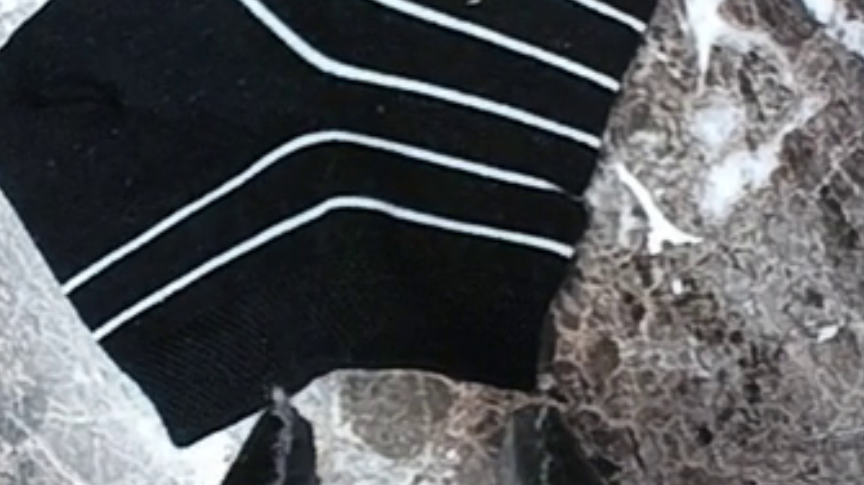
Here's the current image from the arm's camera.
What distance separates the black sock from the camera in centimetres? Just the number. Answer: 13.4
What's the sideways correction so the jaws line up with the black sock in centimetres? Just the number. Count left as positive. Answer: +0.2
